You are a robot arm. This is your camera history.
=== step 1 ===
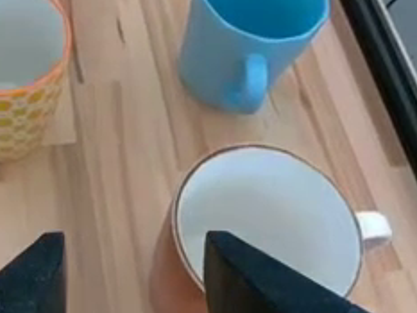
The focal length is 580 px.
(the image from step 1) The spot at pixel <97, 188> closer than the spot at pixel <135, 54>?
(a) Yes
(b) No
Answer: (a) Yes
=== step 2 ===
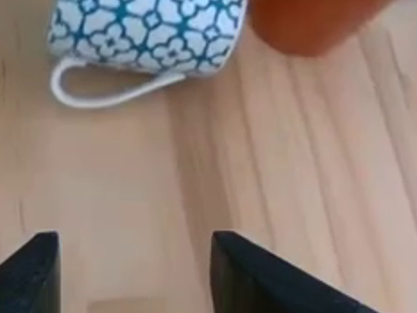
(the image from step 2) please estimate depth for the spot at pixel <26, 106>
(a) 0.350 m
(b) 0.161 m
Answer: (a) 0.350 m
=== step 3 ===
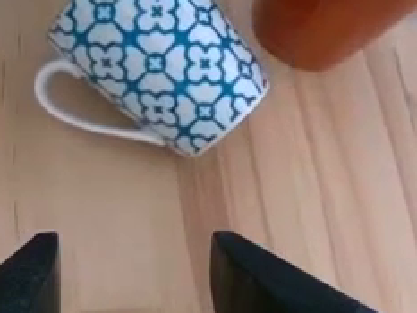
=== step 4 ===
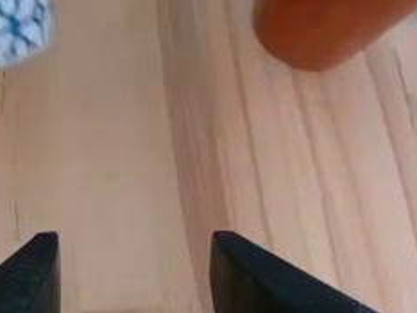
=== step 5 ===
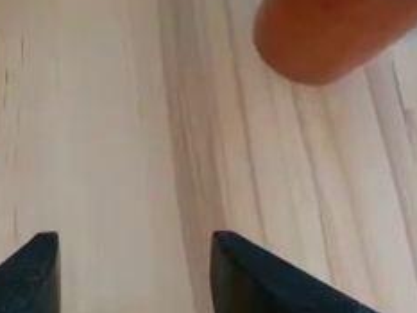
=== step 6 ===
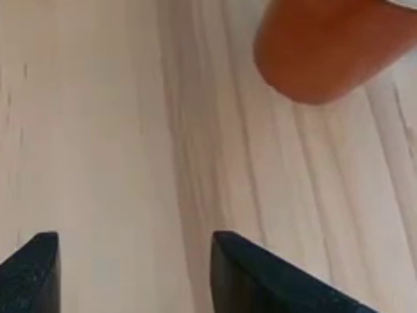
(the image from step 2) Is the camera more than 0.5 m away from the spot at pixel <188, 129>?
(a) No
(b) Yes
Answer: (a) No
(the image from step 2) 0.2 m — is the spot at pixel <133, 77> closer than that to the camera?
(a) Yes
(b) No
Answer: (b) No
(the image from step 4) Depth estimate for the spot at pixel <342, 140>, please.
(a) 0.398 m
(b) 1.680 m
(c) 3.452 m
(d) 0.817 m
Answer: (a) 0.398 m
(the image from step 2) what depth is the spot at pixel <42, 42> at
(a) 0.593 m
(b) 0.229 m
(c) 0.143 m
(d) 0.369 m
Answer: (d) 0.369 m
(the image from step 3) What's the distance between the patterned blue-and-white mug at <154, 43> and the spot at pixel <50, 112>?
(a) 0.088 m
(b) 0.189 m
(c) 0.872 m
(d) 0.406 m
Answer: (a) 0.088 m
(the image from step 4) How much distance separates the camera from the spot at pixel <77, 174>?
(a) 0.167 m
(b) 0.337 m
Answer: (b) 0.337 m
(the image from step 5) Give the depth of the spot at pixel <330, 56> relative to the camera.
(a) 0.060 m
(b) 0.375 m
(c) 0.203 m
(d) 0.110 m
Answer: (b) 0.375 m
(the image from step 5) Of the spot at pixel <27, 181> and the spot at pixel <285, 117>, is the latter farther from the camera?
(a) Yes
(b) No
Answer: (a) Yes
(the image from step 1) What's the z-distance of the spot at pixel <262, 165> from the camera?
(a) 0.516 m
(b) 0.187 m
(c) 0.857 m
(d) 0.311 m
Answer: (d) 0.311 m
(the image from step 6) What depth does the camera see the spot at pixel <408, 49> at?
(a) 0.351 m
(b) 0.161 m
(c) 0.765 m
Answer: (a) 0.351 m
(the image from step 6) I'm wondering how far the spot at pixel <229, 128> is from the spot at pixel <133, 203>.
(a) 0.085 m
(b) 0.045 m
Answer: (a) 0.085 m
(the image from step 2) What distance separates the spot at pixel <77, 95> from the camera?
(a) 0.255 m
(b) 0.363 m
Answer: (b) 0.363 m
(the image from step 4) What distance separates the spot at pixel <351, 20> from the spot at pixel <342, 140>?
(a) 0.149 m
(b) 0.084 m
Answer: (b) 0.084 m
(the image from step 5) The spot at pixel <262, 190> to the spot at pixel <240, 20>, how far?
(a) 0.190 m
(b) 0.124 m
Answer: (b) 0.124 m
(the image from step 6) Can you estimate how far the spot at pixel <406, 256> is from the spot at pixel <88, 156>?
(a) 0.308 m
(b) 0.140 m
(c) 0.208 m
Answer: (c) 0.208 m
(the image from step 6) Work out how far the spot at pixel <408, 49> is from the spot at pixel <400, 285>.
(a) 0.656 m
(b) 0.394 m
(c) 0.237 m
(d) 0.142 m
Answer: (d) 0.142 m
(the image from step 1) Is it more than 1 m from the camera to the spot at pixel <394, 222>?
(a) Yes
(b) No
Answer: (b) No
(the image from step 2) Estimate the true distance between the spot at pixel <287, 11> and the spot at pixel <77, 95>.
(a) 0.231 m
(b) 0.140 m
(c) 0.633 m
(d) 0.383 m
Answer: (b) 0.140 m
